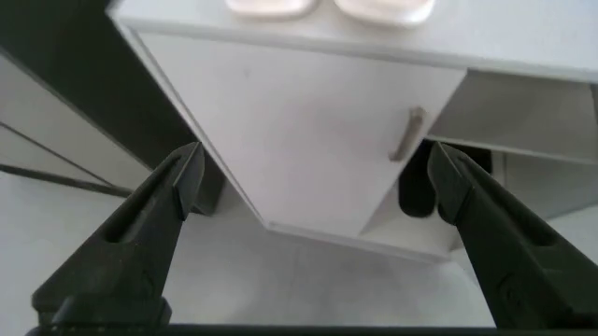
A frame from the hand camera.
| depth to the spot at <47, 80> | 44 centimetres |
| the spot at <84, 96>-the spot at <158, 151> closer to camera | the spot at <84, 96> |
| the spot at <163, 103>-to-spot at <282, 317> depth gap | 16 centimetres |
| measured depth of the spot at <109, 99> | 55 centimetres |
| the spot at <188, 228> range from camera | 98 centimetres |
| real distance the spot at <158, 151> to the spot at <109, 99> | 18 centimetres |
